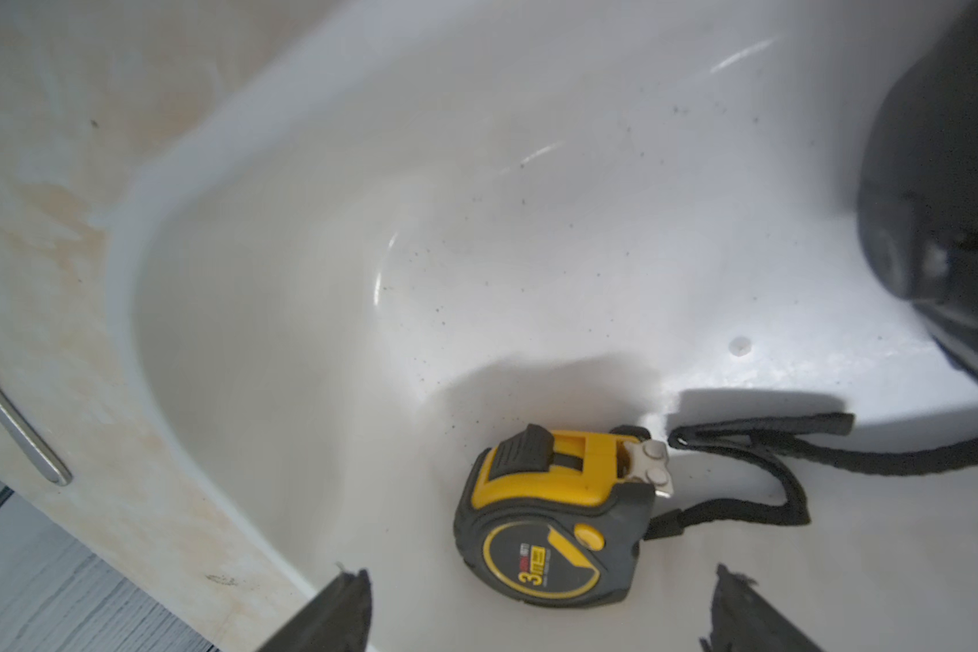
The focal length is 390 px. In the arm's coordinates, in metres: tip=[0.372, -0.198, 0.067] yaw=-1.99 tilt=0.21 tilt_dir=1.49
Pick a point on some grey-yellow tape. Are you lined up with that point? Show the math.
Grey-yellow tape: at (548, 526)
Spot straight below the gripper: (536, 522)
Offset right in the picture ~ 0.004 m
Offset up in the picture ~ -0.002 m
Picture right, in the arm's axes = (cos(yaw), sin(yaw)) = (cos(-1.99), sin(-1.99)) = (-0.407, -0.913)
Picture up, in the arm's axes = (-sin(yaw), cos(yaw)) = (0.913, -0.407)
Move = offset right * picture right + offset up * picture up = 0.004 * (-0.407, -0.913) + (-0.002) * (0.913, -0.407) = (-0.003, -0.003) m
Goal = tip + move = (0.372, -0.198) + (-0.003, -0.003) = (0.369, -0.201) m
Distance to move = sqrt((-0.003)**2 + (-0.003)**2) = 0.004 m
Lined up (within 0.02 m)? 0.004 < 0.02, so yes
